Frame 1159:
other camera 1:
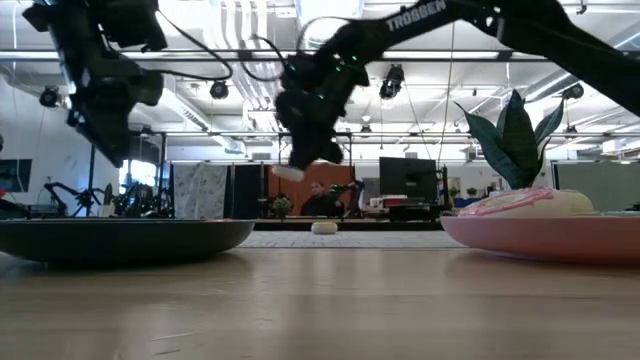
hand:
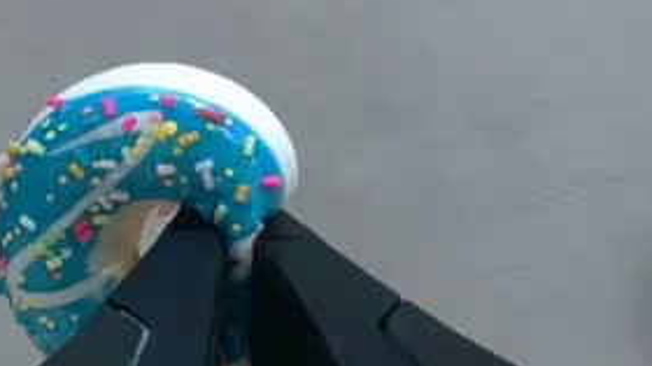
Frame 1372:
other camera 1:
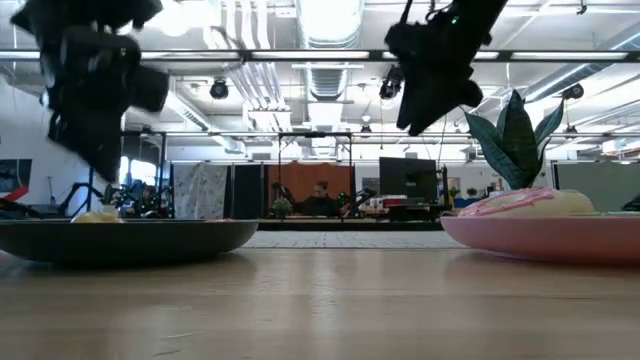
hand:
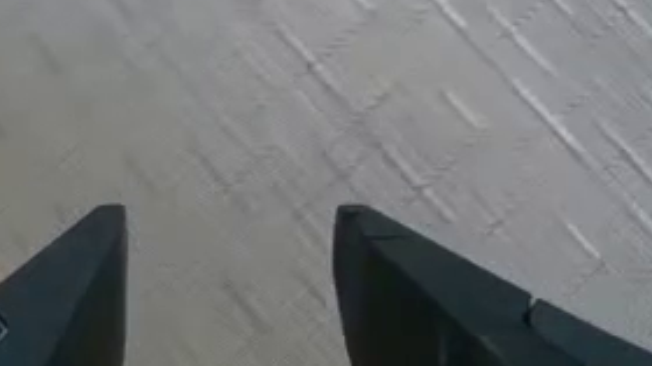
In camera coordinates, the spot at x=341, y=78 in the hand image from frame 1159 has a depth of 8.3 in.
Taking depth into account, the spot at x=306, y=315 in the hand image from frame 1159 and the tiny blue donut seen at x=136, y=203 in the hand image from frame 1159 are 1.3 in apart.
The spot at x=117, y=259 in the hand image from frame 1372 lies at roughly 3.5 in from the camera.
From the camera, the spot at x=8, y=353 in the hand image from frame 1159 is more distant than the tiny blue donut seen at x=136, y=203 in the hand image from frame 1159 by 4.9 in.
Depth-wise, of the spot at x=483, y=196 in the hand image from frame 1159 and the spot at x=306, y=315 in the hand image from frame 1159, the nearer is the spot at x=306, y=315 in the hand image from frame 1159.
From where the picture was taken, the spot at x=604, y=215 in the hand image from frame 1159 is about 8.1 in away.
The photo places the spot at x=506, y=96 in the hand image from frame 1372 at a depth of 11.0 in.
